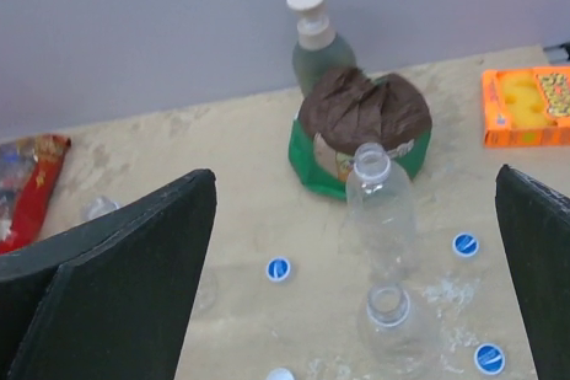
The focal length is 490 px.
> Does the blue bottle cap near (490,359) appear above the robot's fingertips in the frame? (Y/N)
N
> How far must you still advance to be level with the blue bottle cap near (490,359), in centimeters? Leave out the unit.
4
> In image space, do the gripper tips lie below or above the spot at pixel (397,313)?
above
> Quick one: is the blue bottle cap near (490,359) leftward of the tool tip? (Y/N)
N
